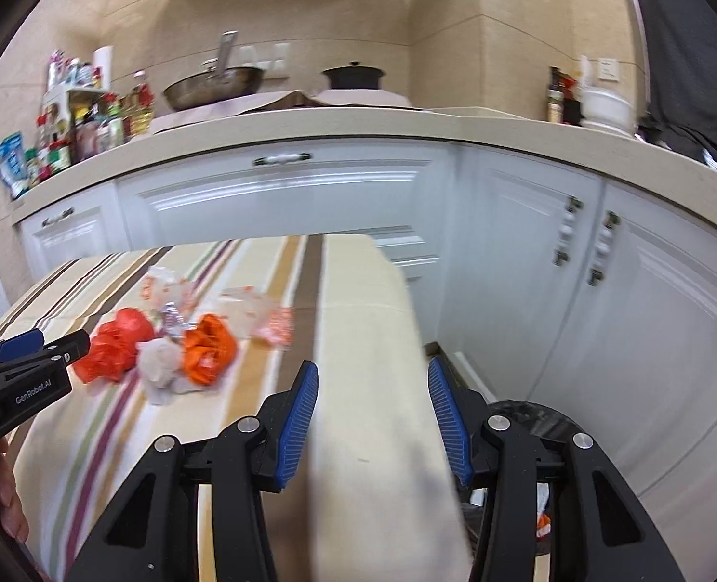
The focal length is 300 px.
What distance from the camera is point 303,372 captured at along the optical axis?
0.110 metres

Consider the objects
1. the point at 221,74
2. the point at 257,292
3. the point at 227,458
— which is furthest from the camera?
the point at 221,74

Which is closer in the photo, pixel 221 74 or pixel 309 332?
pixel 309 332

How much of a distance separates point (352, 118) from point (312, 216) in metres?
0.231

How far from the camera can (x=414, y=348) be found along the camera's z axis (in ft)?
0.798

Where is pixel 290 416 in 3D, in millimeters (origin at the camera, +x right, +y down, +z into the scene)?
(-21, 39, 84)

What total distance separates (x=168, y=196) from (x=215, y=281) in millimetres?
343

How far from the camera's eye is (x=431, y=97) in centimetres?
87.3

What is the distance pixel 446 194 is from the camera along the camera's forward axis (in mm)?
698

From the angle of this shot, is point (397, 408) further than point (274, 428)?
Yes

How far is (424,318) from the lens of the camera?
89.1cm

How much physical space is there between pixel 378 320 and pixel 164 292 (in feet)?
0.740

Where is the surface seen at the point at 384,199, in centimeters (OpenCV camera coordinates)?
(5.8, -21.2, 66.1)

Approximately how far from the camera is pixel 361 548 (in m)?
0.104

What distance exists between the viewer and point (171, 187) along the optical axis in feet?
1.656

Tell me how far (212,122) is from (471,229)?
62.6 cm

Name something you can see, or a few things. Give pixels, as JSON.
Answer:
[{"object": "black-lined bin", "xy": [527, 419]}]

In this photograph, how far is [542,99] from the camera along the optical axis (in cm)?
66.7
